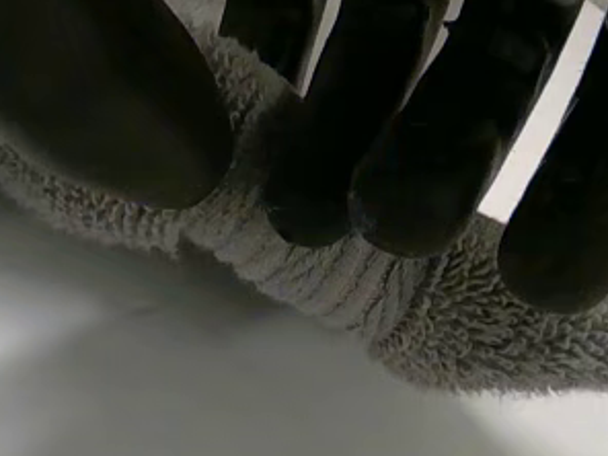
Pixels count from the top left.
Question: Who's farther from the camera here, the spot at [504, 415] or the spot at [399, 21]? Reply in plain English.
Answer: Of the pair the spot at [504, 415] and the spot at [399, 21], the one farther out is the spot at [504, 415].

Question: Measure the straight-line distance from the spot at [399, 21] to the spot at [459, 405]. Reply in plain English.
Answer: Measured point to point, the spot at [399, 21] and the spot at [459, 405] are 11 cm apart.

Question: Camera-to-spot at [263, 300] range? Reply in plain English.
Answer: From the lens, the spot at [263, 300] is about 20 cm away.

Question: Which has the larger distance to the camera, the spot at [40, 323] or the spot at [459, 405]? Reply in plain English.
Answer: Out of the spot at [40, 323] and the spot at [459, 405], the one further from the camera is the spot at [459, 405].

Question: Does the camera see the spot at [360, 434] at a greater distance than the spot at [514, 79]? Reply YES or NO.
Answer: YES

